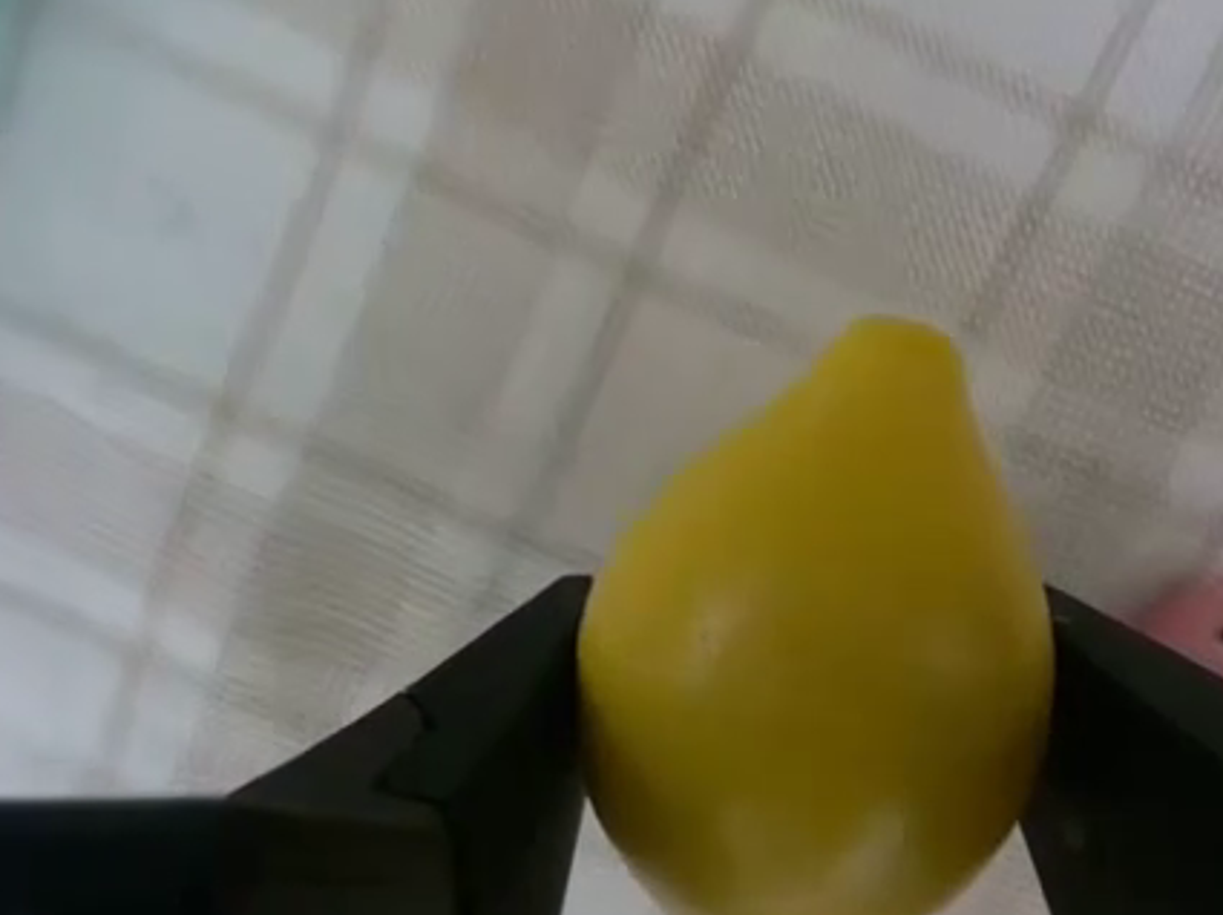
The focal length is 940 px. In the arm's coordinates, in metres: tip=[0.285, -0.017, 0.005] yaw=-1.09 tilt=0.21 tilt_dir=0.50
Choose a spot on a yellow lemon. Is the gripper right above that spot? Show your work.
Yellow lemon: at (818, 637)
Going straight down, the gripper lands at: (768, 612)
Offset right in the image ≈ 0.001 m
Offset up in the image ≈ 0.008 m (measured in the arm's xy plane; from this camera angle, the point appears below the landing spot)
Image right, in the arm's axes = (cos(yaw), sin(yaw)) = (cos(-1.09), sin(-1.09)) = (0.462, -0.887)
Image up, in the arm's axes = (-sin(yaw), cos(yaw)) = (0.887, 0.462)
Move = offset right * image right + offset up * image up = 0.001 * (0.462, -0.887) + 0.008 * (0.887, 0.462) = (0.008, 0.003) m
Goal = tip + move = (0.285, -0.017) + (0.008, 0.003) = (0.293, -0.014) m
Distance to move = sqrt(0.008^2 + 0.003^2) = 0.009 m
Lined up (within 0.02 m)? 0.009 < 0.02, so yes
